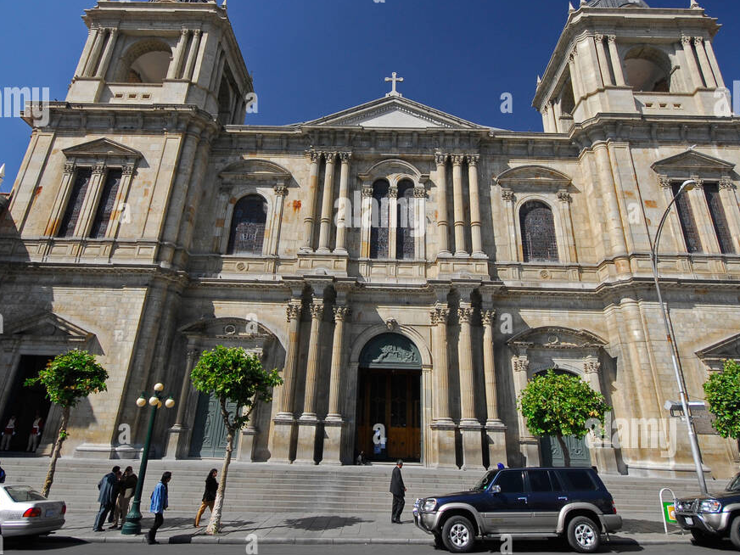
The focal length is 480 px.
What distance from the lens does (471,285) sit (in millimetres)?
20342

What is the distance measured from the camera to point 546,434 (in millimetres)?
15399

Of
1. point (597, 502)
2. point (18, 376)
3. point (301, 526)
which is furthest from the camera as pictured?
point (18, 376)

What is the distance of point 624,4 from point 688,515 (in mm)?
28156

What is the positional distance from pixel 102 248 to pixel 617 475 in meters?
23.2

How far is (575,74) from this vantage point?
2577 centimetres

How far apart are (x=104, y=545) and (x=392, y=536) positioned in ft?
21.6

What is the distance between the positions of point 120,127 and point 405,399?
19.3m

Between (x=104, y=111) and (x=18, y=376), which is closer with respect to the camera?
(x=18, y=376)

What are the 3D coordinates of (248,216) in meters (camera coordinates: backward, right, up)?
(-23.83, -6.07, 3.09)

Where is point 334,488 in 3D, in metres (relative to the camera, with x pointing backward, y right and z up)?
(-16.53, -1.17, -7.09)

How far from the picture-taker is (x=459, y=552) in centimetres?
1039

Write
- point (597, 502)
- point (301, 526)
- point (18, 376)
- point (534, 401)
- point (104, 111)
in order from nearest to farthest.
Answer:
point (597, 502) < point (301, 526) < point (534, 401) < point (18, 376) < point (104, 111)

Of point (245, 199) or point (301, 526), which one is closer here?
point (301, 526)

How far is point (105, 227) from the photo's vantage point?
2231 centimetres

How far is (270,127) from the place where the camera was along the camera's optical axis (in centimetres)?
2451

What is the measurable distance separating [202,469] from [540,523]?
11974 mm

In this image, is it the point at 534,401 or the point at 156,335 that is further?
the point at 156,335

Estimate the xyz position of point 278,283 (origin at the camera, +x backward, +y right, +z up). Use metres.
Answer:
(-21.34, -4.04, -0.24)

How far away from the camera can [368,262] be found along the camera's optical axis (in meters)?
22.1

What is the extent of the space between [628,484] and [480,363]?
21.7 feet

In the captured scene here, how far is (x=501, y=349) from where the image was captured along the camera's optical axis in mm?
20643

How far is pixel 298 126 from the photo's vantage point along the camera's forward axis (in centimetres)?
2439
